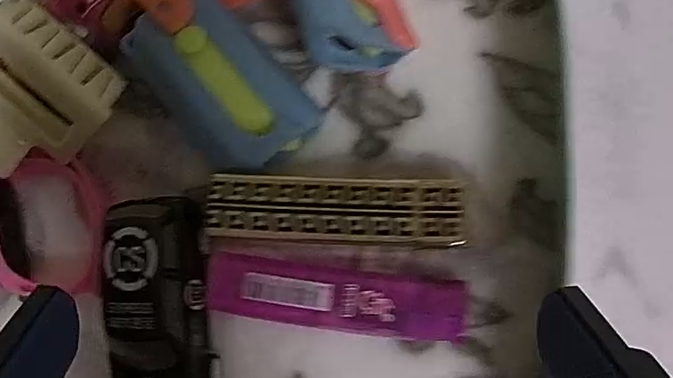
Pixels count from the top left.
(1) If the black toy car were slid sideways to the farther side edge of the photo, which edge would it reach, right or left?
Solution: right
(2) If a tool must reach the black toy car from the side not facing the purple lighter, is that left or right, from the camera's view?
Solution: left
